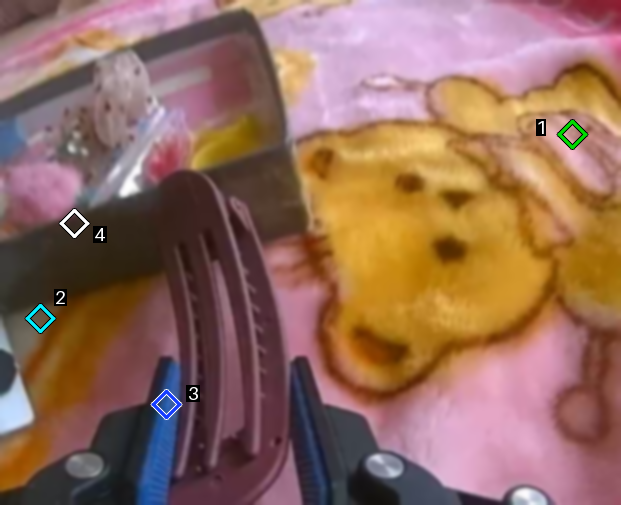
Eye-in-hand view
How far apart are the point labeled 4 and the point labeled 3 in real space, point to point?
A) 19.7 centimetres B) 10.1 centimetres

B

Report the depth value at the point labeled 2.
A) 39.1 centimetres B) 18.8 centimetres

B

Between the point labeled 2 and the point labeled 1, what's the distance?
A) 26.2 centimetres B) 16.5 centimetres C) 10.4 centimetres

A

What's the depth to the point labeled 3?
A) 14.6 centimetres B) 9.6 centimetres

B

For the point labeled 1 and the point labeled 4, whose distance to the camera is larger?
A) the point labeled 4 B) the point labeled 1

B

